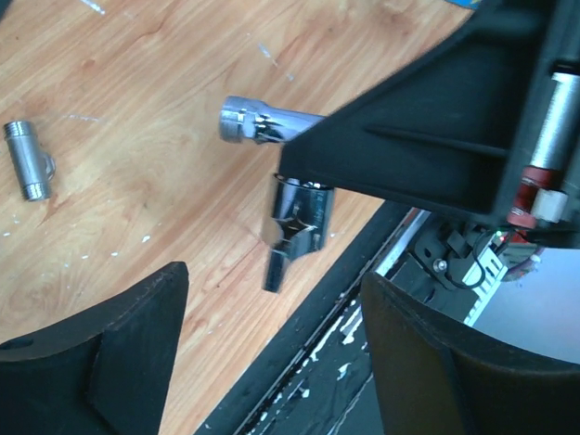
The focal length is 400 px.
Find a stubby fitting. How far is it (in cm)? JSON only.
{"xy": [34, 162], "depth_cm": 26.5}
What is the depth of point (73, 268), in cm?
29.9
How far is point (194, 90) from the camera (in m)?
0.330
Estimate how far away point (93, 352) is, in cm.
7.4
